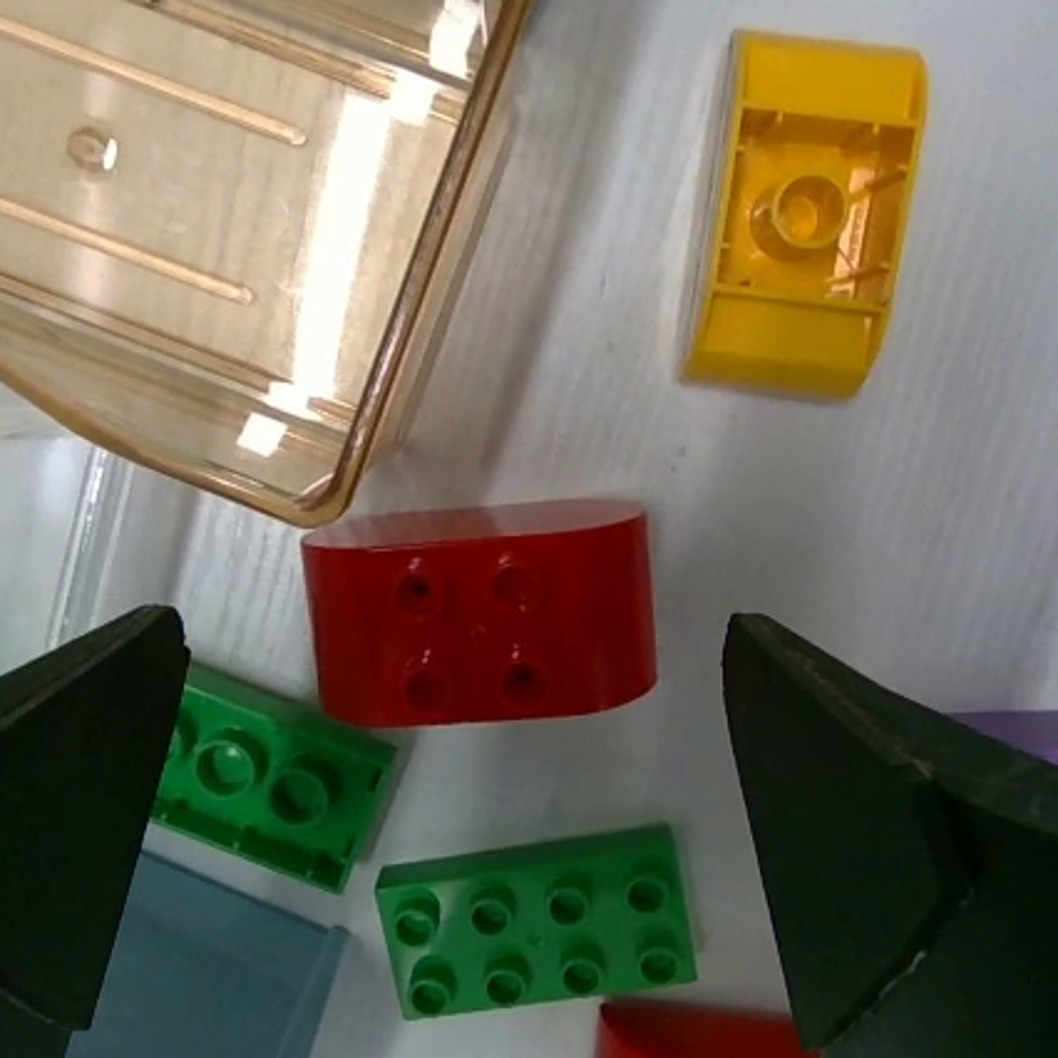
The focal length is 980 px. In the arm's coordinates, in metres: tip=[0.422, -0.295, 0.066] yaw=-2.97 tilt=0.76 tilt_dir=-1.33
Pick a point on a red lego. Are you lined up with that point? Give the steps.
Red lego: pixel (465, 614)
Spot straight below the gripper: (455, 618)
Gap right in the image: about 0.001 m
Gap up in the image: about 0.001 m
Image right, in the arm's axes = (cos(yaw), sin(yaw)) = (cos(-2.97), sin(-2.97)) = (-0.985, -0.171)
Image up, in the arm's axes = (-sin(yaw), cos(yaw)) = (0.171, -0.985)
Move = gap right * image right + gap up * image up = 0.001 * (-0.985, -0.171) + 0.001 * (0.171, -0.985) = (-0.001, -0.001) m
Target = tip + move = (0.422, -0.295) + (-0.001, -0.001) = (0.421, -0.296) m
Length of the move = sqrt((-0.001)^2 + (-0.001)^2) = 0.001 m
Lined up (within 0.02 m)? 0.001 < 0.02, so yes
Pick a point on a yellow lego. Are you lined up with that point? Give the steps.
Yellow lego: pixel (825, 113)
Spot straight below the gripper: (455, 618)
Gap right in the image: about 0.061 m
Gap up in the image: about 0.084 m
Image right, in the arm's axes = (cos(yaw), sin(yaw)) = (cos(-2.97), sin(-2.97)) = (-0.985, -0.171)
Image up, in the arm's axes = (-sin(yaw), cos(yaw)) = (0.171, -0.985)
Move = gap right * image right + gap up * image up = 0.061 * (-0.985, -0.171) + 0.084 * (0.171, -0.985) = (-0.046, -0.093) m
Target = tip + move = (0.422, -0.295) + (-0.046, -0.093) = (0.376, -0.388) m
Length of the move = sqrt((-0.046)^2 + (-0.093)^2) = 0.104 m
Lined up (within 0.02 m)? 0.104 >= 0.02, so no
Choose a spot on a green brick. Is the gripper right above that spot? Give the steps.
Green brick: pixel (565, 920)
Spot straight below the gripper: (455, 618)
Gap right in the image: about 0.019 m
Gap up in the image: about -0.070 m
Image right, in the arm's axes = (cos(yaw), sin(yaw)) = (cos(-2.97), sin(-2.97)) = (-0.985, -0.171)
Image up, in the arm's axes = (-sin(yaw), cos(yaw)) = (0.171, -0.985)
Move = gap right * image right + gap up * image up = 0.019 * (-0.985, -0.171) + (-0.070) * (0.171, -0.985) = (-0.031, 0.066) m
Target = tip + move = (0.422, -0.295) + (-0.031, 0.066) = (0.391, -0.229) m
Length of the move = sqrt((-0.031)^2 + 0.066^2) = 0.073 m
Lined up (within 0.02 m)? 0.073 >= 0.02, so no
